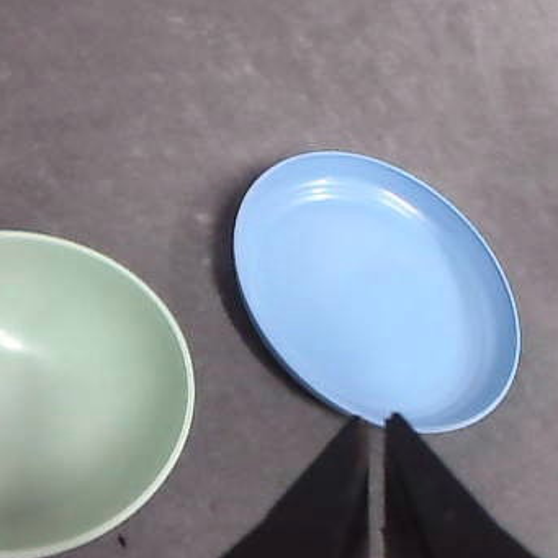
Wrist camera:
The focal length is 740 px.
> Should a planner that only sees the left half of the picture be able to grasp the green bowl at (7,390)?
yes
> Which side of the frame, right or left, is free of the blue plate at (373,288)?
left
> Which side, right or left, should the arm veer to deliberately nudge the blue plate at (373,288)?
right
